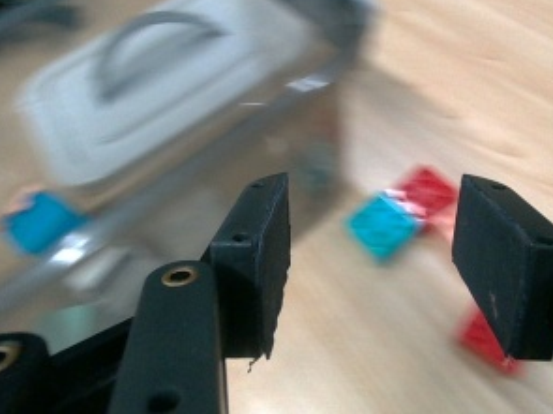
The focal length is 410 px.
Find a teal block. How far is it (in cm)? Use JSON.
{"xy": [381, 225], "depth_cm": 23.7}
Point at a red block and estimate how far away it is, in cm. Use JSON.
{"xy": [475, 338], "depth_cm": 19.9}
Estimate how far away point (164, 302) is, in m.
0.061
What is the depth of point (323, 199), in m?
0.265
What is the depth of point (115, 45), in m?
0.331
